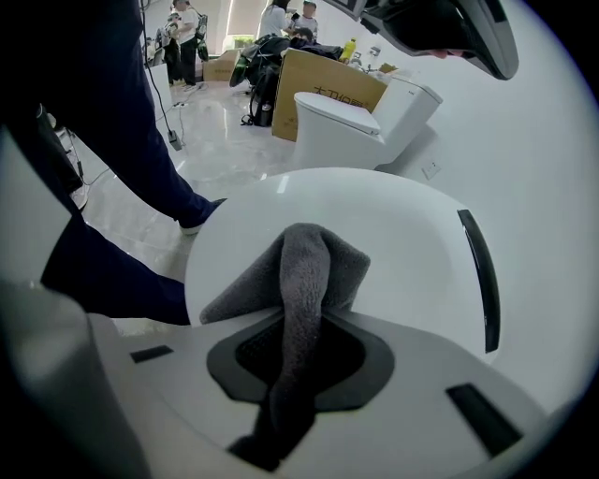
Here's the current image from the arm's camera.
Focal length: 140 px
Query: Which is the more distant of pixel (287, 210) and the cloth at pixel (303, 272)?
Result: Pixel (287, 210).
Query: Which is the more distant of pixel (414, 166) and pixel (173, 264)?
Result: Pixel (414, 166).
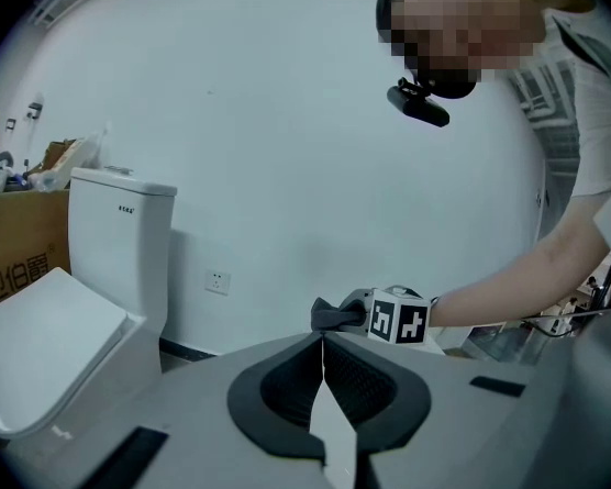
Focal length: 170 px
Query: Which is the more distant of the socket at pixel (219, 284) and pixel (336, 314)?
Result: The socket at pixel (219, 284).
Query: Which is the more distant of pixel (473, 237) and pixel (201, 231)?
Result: Pixel (473, 237).
